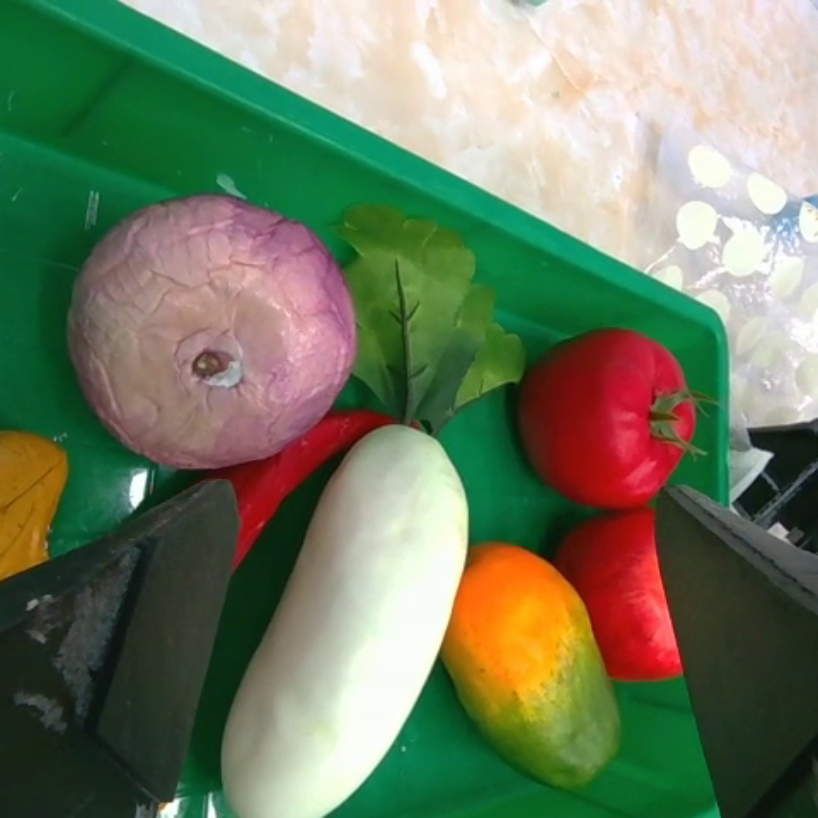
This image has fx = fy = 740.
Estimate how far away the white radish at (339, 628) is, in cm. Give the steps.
Physical span ≈ 5.0 cm
Edges: (280, 603), (431, 667)
Span in the image = √((431 - 280)² + (667 - 603)²) = 164 px
Distance from the camera = focal length × physical span / span in the image = 740 × 5.0 / 164 = 22.6 cm
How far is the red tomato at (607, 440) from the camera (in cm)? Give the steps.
Physical span ≈ 7.5 cm
Edges: (607, 329), (607, 506)
Span in the image = 506 - 329 = 177 px
Distance from the camera = focal length × physical span / span in the image = 740 × 7.5 / 177 = 31.4 cm
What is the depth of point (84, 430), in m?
0.212
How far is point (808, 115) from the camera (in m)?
0.688
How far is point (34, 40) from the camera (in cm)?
16.5
